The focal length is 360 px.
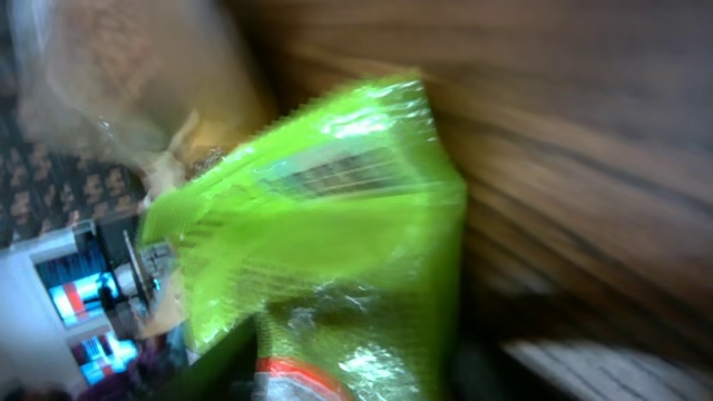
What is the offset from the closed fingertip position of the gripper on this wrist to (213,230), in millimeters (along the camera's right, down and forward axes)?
(-38, -26, 4)

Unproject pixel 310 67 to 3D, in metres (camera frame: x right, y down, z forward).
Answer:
(-0.014, -0.043, 0.118)

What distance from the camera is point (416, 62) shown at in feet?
0.275

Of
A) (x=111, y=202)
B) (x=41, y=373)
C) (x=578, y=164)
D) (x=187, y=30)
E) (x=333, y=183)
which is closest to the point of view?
(x=578, y=164)

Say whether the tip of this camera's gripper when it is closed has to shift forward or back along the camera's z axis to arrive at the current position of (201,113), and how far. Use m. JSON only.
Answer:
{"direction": "forward", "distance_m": 0.019}

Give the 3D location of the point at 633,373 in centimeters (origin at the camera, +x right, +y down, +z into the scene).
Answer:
(5.0, 3.1, 6.4)

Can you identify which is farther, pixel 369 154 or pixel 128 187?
pixel 128 187

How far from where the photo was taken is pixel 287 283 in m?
0.082

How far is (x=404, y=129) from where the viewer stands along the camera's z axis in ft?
0.245

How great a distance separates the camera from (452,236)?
0.257ft

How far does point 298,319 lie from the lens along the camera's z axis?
0.084 m

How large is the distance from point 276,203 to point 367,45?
1.87 inches

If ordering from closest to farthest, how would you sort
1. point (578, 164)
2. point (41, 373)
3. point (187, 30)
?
point (578, 164), point (187, 30), point (41, 373)

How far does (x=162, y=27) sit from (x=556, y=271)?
0.412ft

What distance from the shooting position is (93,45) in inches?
4.12

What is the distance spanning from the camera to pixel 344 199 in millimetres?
83

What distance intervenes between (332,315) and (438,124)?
0.159 feet

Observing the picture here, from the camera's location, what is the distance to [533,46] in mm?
63

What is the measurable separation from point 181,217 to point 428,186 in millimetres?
72

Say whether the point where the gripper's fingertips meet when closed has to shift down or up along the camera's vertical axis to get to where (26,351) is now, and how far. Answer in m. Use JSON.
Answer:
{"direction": "down", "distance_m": 0.971}

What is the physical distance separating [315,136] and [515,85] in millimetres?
42

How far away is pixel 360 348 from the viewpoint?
79 millimetres

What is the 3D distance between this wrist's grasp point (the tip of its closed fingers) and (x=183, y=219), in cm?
5.7

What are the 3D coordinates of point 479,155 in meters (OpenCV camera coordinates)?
(0.027, -0.009, 0.077)

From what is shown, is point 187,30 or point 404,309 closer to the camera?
point 404,309

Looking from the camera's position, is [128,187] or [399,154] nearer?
[399,154]

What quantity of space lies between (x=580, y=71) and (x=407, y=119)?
3.1 centimetres
